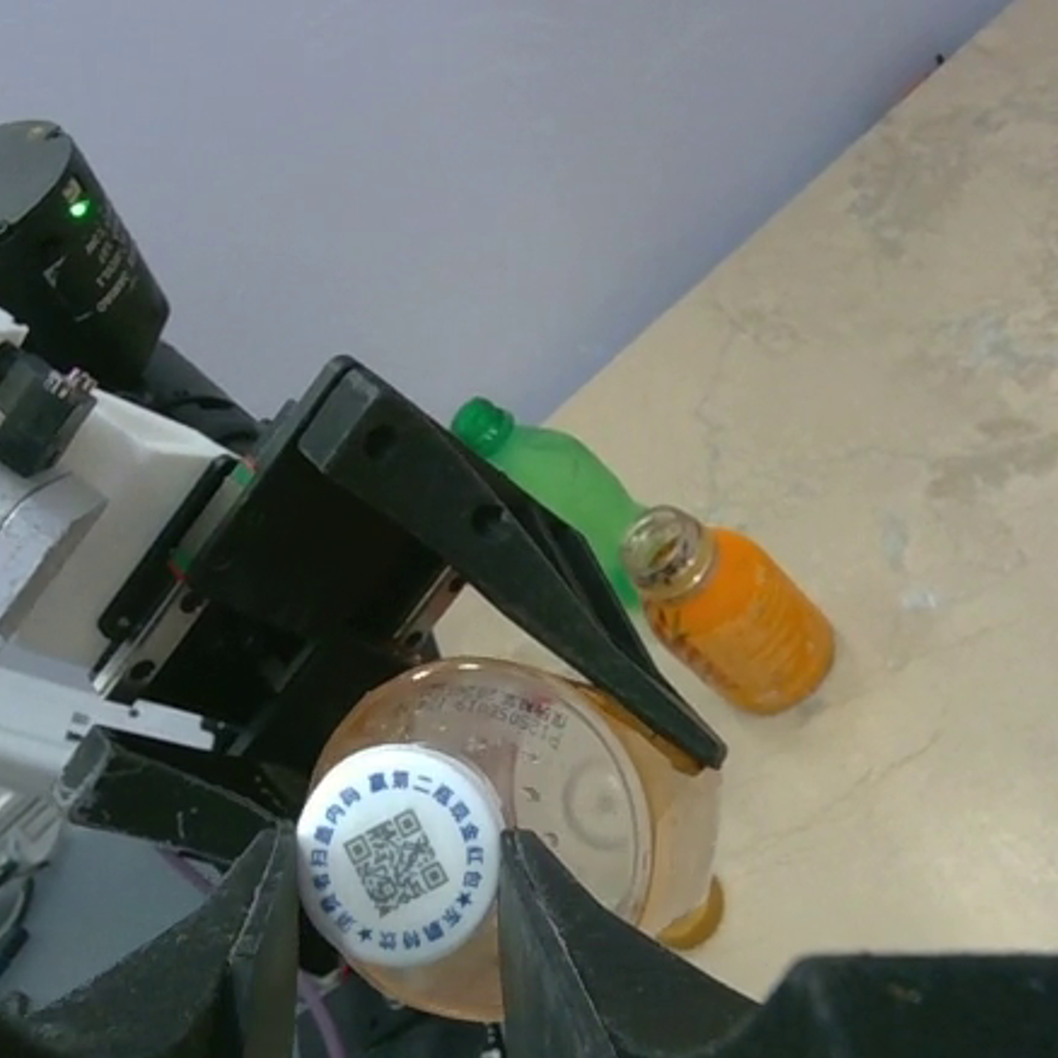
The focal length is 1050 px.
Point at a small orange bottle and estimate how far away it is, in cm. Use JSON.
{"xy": [737, 621], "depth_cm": 45.9}
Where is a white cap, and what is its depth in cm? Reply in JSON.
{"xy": [397, 827], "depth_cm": 14.2}
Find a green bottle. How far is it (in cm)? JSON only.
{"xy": [539, 457], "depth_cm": 53.7}
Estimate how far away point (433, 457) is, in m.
0.226
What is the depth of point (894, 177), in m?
0.644
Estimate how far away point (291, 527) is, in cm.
23.6
